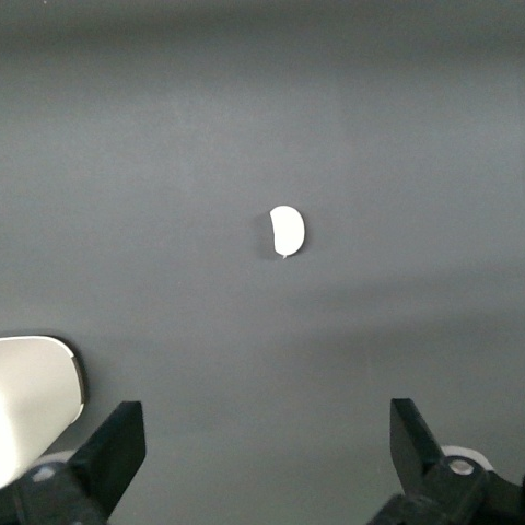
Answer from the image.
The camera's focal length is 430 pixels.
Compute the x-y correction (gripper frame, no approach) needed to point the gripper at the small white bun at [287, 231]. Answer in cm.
To line the gripper up with the small white bun at [287, 231] in its own frame, it should move 0.1 cm to the left and 7.4 cm up.
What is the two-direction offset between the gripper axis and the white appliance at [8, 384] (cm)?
Aligning the claw with the white appliance at [8, 384] in the end effector's frame takes 29.8 cm to the left and 8.8 cm down.
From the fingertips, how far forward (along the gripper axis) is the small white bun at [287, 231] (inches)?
Moving straight along its axis, the tool tip reaches the level of the small white bun at [287, 231] after 15.4 in.
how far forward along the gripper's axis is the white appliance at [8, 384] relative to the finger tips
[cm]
Counting only the direction the gripper points, the white appliance at [8, 384] is ahead of the jaw tips by 27.9 cm.
